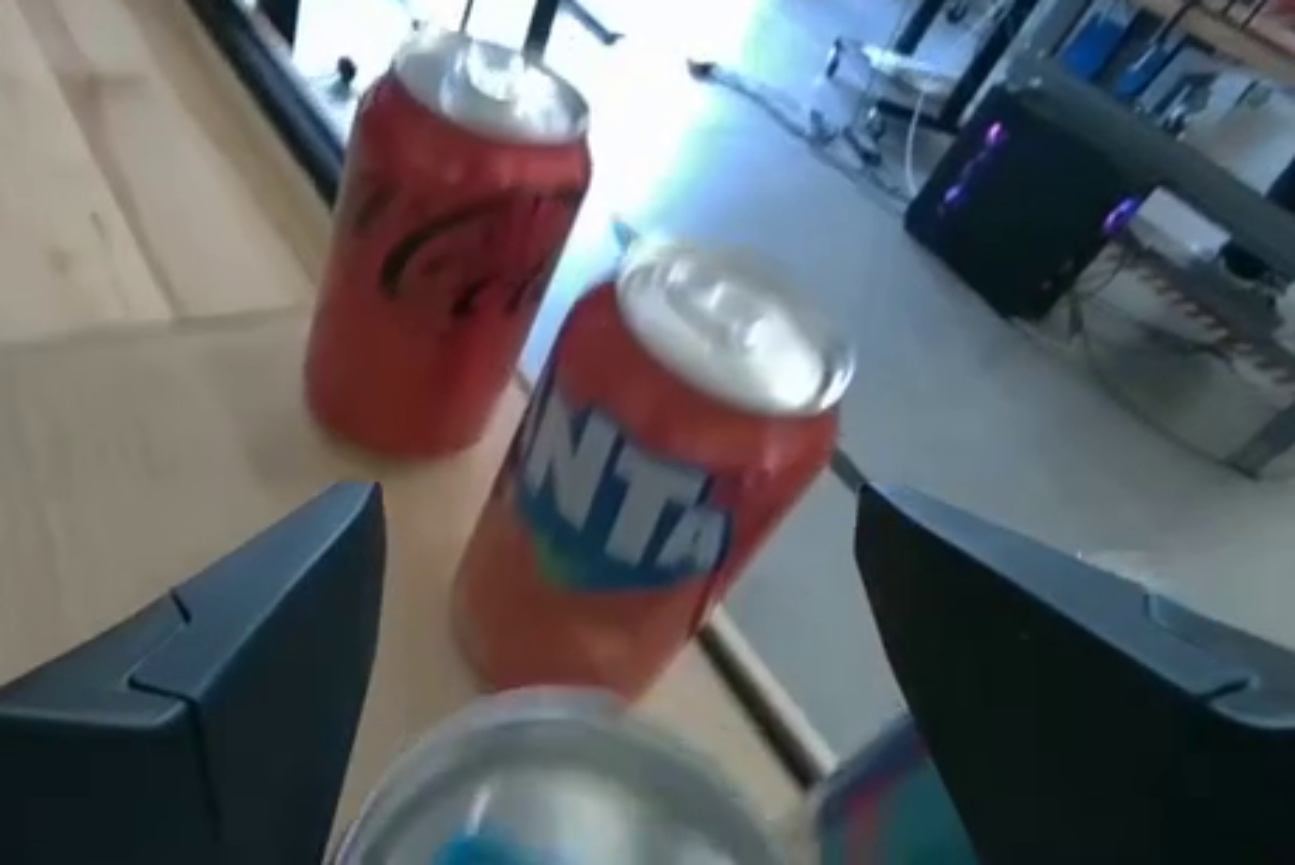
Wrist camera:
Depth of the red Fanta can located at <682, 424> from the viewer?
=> It's about 17.7 cm away.
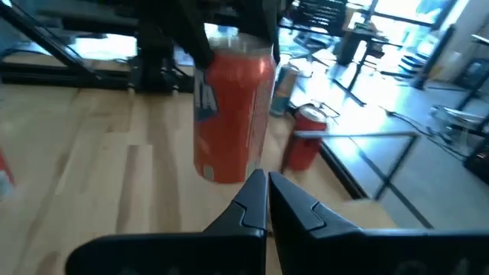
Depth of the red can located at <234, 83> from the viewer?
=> It's about 17.3 cm away.
